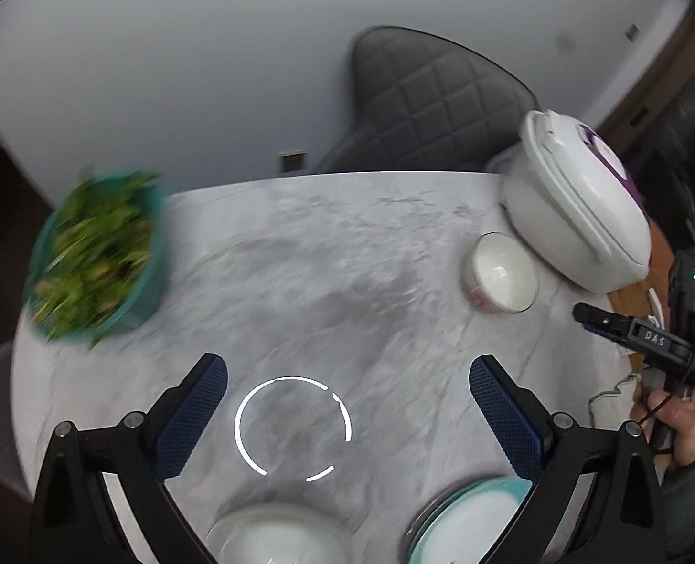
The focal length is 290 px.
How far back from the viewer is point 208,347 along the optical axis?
0.972 feet

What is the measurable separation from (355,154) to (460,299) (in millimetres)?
595

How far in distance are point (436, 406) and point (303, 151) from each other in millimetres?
802

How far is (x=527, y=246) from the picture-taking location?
417mm

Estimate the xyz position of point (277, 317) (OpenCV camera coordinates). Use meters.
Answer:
(-0.078, 0.039, 0.321)

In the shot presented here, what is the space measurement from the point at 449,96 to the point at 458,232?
42.4 cm

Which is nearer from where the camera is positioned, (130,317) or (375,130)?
(130,317)

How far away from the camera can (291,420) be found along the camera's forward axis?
0.941ft

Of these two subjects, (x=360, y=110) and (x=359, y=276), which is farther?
(x=360, y=110)

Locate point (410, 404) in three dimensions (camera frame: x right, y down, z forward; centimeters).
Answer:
(7.1, 14.0, 31.3)

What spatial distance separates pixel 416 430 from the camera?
11.92 inches

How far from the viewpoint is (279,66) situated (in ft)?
1.796

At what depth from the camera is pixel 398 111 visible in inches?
25.35

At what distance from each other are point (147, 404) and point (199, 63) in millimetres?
682

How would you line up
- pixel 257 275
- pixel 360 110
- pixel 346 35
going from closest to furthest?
pixel 257 275 < pixel 346 35 < pixel 360 110

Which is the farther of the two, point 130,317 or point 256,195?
point 256,195

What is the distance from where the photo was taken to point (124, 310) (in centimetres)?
20.4

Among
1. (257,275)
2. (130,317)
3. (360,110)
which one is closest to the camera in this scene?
(130,317)

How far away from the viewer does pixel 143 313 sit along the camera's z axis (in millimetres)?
251

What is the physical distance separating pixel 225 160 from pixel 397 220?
2.194 ft

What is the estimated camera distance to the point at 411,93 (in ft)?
1.946

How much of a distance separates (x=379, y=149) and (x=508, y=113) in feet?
1.237

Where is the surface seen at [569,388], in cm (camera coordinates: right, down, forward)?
(35.2, 17.2, 35.0)
